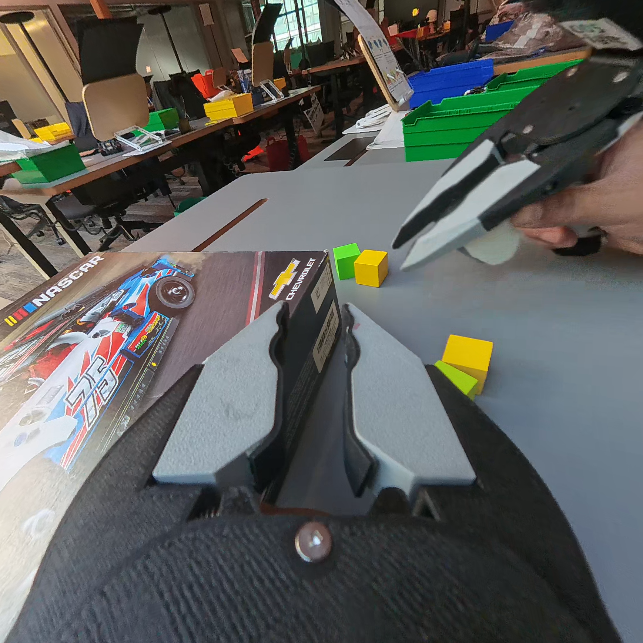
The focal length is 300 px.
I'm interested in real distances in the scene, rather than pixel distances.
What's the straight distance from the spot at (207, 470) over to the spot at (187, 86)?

Approximately 3541mm.

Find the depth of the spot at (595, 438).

Approximately 160mm.

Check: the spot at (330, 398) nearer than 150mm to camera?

No.

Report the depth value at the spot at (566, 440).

Approximately 161mm.

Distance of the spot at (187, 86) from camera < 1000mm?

No.

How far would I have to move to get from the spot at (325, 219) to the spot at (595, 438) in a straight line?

Approximately 381mm.

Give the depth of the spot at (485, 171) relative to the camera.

Approximately 228mm.

